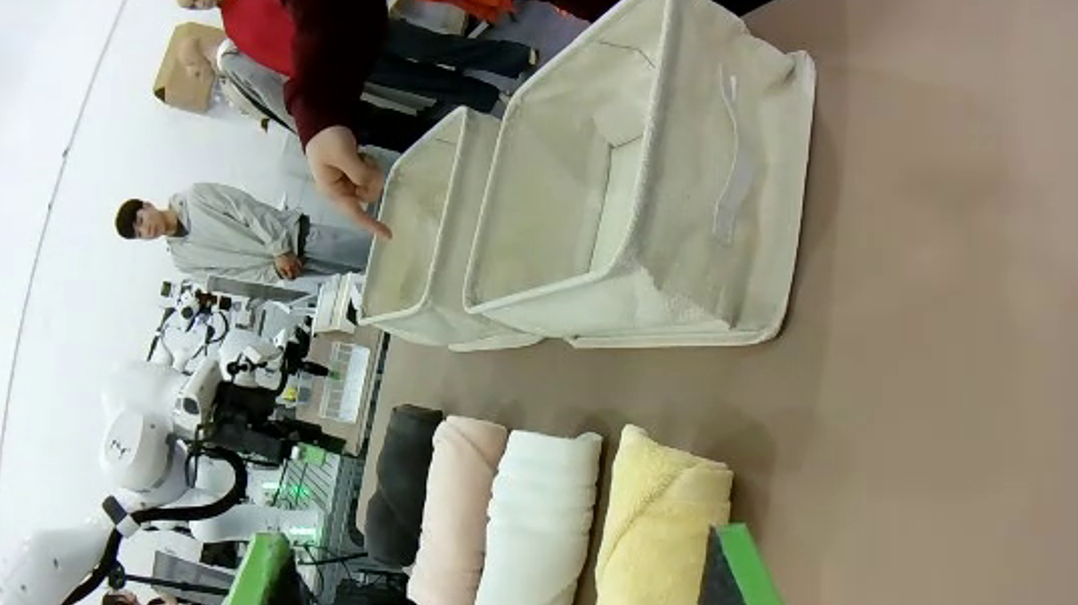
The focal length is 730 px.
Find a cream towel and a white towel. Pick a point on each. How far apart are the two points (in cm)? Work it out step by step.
Cream towel: at (465, 445), depth: about 73.0 cm
White towel: at (546, 483), depth: about 57.3 cm
Offset in the image plane: about 7.5 cm
Depth offset = 73.0 - 57.3 = 15.7 cm
Distance = sqrt(offset in the image plane^2 + depth offset^2) = sqrt(7.5^2 + 15.7^2) = 17.4 cm
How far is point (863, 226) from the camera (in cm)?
40.8
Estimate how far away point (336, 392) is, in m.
2.171
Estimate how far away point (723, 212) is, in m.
0.439
